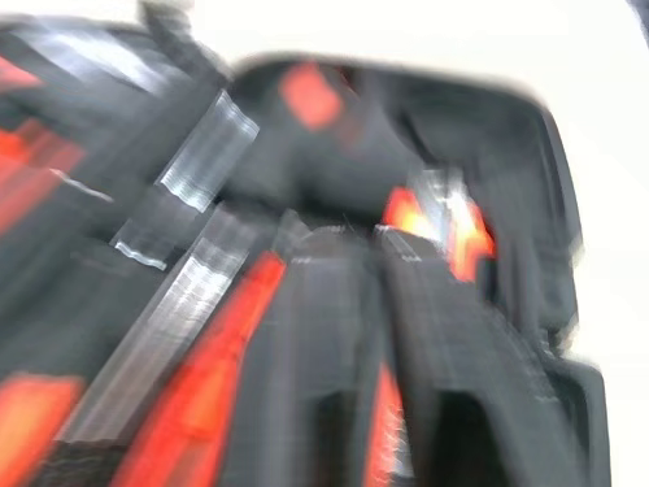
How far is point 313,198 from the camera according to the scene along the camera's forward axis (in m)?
0.181

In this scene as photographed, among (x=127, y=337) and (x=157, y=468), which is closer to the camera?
(x=157, y=468)

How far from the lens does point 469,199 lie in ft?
0.580

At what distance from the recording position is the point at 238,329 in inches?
5.96

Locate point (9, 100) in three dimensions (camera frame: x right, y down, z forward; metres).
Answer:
(-0.115, -0.052, 0.182)

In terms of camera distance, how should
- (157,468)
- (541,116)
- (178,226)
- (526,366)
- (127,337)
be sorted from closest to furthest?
(526,366) → (157,468) → (127,337) → (178,226) → (541,116)

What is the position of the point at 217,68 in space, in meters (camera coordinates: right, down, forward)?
(-0.048, -0.079, 0.226)

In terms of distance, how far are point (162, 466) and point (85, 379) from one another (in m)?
0.031

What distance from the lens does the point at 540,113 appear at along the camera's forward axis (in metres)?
0.205

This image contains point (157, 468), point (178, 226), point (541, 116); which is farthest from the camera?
point (541, 116)

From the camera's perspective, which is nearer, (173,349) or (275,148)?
(173,349)

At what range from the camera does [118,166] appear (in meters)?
0.173

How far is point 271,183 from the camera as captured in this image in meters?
0.185

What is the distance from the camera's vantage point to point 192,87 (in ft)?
0.685

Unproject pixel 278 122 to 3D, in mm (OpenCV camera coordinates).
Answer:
(-18, -48, 202)

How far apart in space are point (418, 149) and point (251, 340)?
0.148 metres

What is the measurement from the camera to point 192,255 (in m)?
0.163

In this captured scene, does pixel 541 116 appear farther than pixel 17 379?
Yes

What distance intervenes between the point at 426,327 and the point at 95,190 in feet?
0.448

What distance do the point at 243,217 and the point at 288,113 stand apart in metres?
0.054

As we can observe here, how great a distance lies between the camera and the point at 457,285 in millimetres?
74

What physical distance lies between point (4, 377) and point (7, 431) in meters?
0.014

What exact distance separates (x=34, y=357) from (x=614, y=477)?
0.153 m
